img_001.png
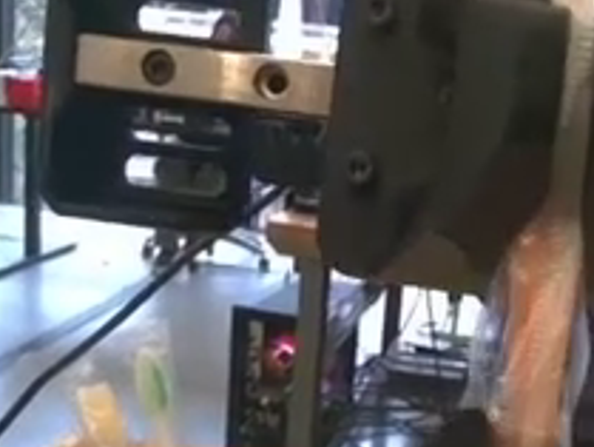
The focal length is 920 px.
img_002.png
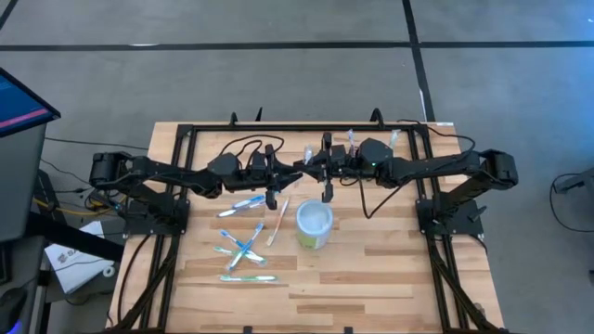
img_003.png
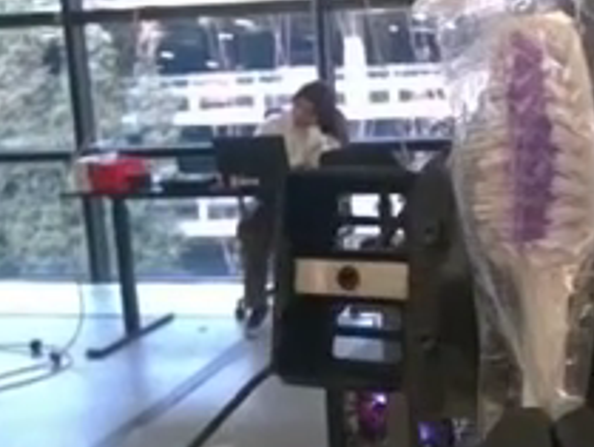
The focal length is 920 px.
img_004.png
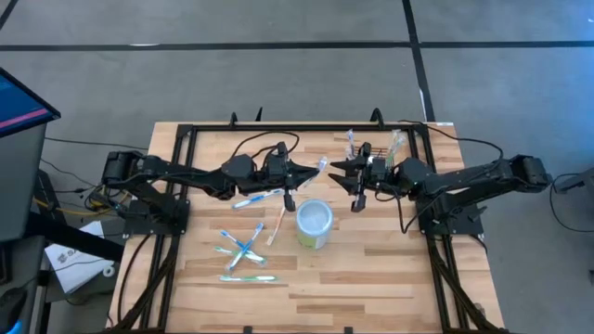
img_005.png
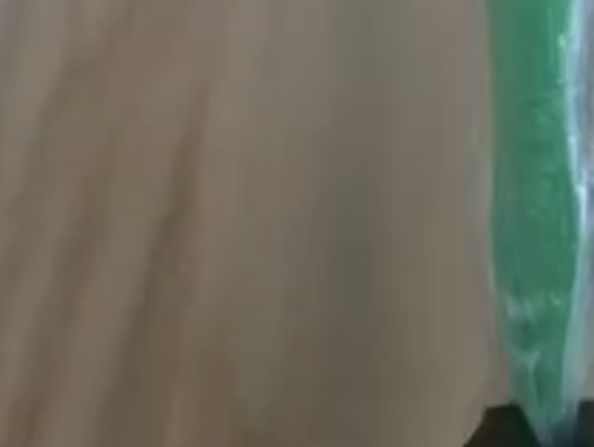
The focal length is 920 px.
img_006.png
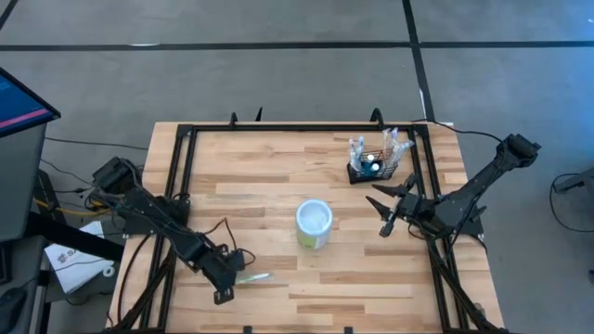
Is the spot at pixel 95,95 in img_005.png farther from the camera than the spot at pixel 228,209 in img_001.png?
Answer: No.
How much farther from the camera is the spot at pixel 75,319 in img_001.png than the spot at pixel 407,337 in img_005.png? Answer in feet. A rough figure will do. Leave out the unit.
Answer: 12
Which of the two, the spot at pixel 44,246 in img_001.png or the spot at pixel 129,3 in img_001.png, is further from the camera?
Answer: spot at pixel 44,246 in img_001.png
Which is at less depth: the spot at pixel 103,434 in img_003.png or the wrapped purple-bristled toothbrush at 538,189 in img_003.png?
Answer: wrapped purple-bristled toothbrush at 538,189 in img_003.png
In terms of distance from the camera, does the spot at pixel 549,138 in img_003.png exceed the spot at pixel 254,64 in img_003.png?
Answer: No.
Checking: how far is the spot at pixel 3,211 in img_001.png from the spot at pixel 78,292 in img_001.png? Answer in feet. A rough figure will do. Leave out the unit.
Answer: 3
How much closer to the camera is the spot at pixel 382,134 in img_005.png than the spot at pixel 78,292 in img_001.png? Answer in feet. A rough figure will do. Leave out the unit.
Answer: 13
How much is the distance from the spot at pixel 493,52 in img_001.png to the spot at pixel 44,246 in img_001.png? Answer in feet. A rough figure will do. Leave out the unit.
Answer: 16
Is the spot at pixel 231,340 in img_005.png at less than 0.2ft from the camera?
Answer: No.
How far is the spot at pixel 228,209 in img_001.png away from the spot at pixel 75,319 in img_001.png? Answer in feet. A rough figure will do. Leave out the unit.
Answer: 12
